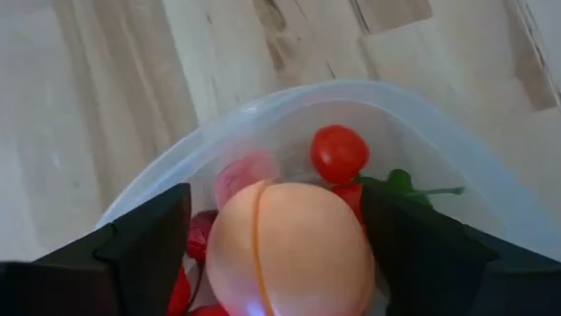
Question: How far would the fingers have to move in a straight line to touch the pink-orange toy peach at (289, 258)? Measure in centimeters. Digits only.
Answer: 2.6

